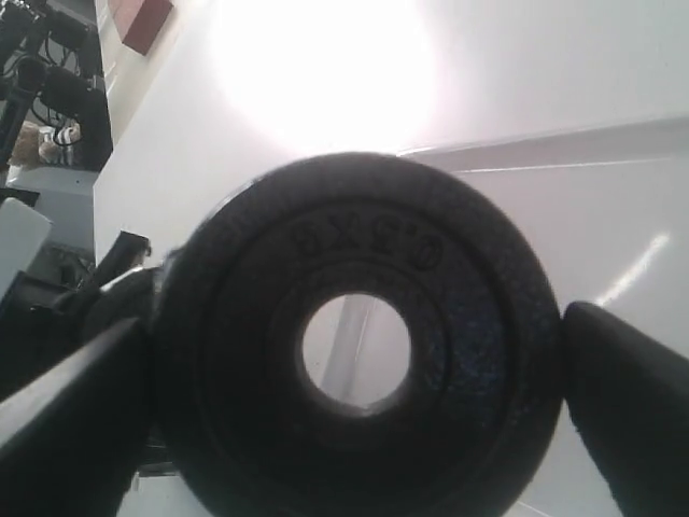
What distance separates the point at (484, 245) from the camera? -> Approximately 0.103 m.
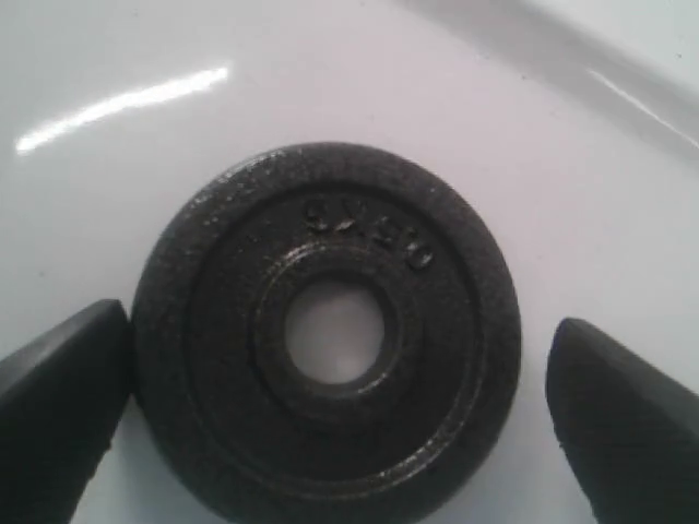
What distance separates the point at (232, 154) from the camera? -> Approximately 0.133 m.
